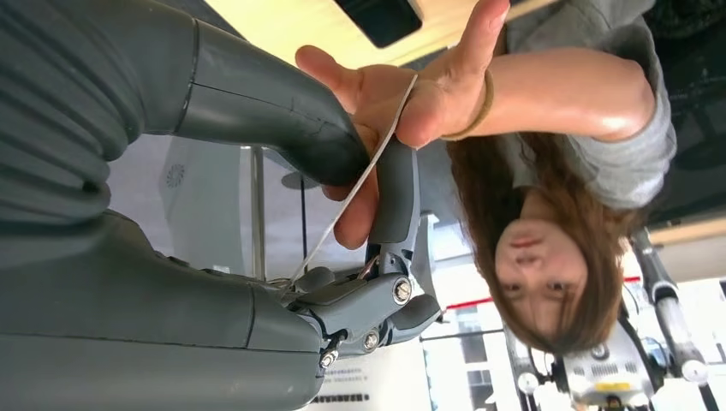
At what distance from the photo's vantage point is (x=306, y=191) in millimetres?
2975

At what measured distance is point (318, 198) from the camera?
313.4 centimetres

